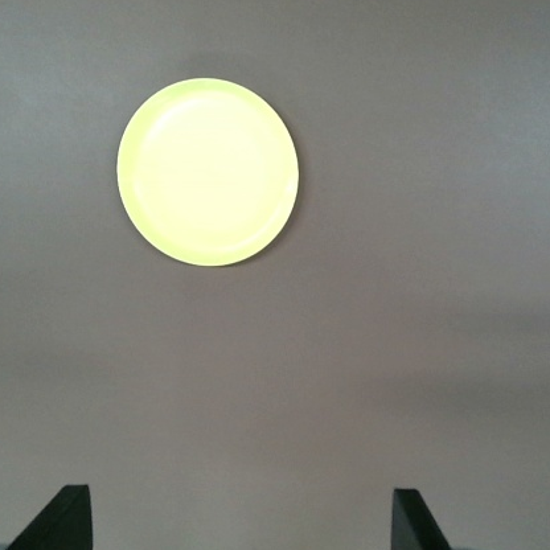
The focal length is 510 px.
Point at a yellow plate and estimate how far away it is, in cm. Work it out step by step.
Pixel: (208, 161)
Opposite edges: (208, 78), (208, 265)
Span in pixels = 265 - 78 = 187 px
Actual span ~ 18.7 cm
Distance from the camera = focal length * actual span / span in pixels = 510 * 18.7 / 187 = 51.0 cm
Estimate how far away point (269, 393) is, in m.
0.598
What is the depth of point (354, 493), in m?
0.628
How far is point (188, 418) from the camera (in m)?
0.610
